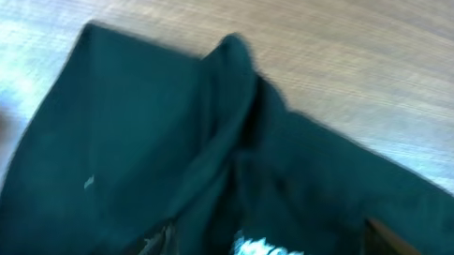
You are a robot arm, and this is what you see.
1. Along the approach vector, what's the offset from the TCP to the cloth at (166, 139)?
I'd say 93mm.
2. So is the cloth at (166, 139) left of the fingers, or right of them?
Left, that's it.
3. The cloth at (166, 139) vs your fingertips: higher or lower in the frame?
The cloth at (166, 139) is higher in the frame.
